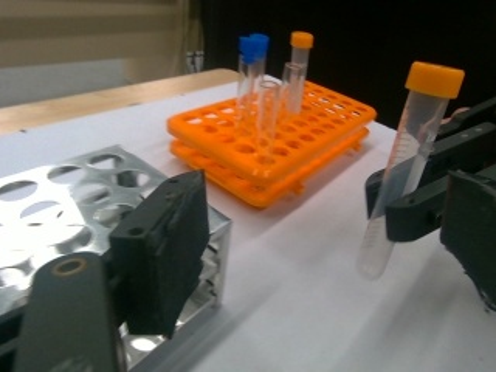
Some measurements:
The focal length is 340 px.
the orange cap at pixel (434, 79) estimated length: 2.1 centimetres.
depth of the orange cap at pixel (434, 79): 13.6 centimetres.
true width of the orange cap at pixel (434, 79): 1.2 centimetres.
